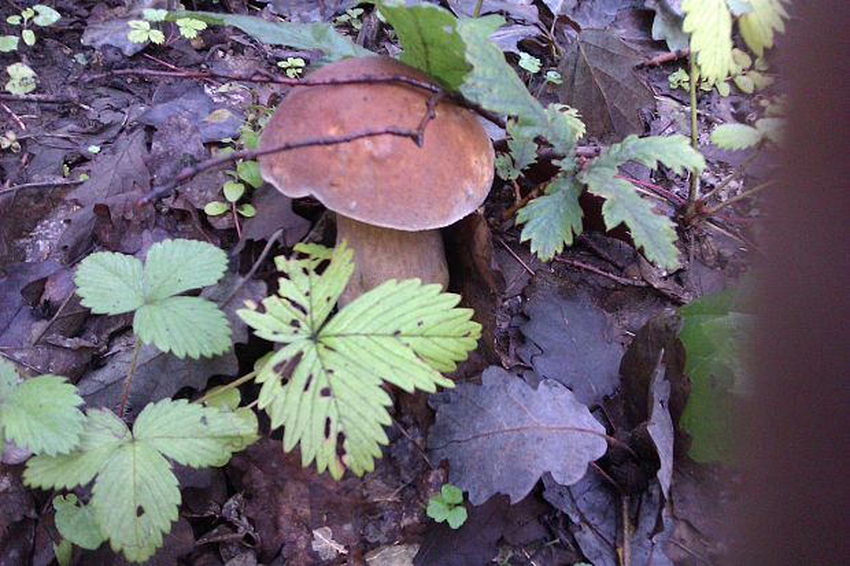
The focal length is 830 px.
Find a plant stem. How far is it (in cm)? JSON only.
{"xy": [694, 130], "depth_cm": 48.1}
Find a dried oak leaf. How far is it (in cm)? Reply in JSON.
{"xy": [513, 436], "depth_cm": 36.2}
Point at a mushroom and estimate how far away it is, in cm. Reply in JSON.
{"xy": [380, 166], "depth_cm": 34.5}
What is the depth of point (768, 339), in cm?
16.4
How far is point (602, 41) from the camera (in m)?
0.503
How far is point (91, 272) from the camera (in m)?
0.365
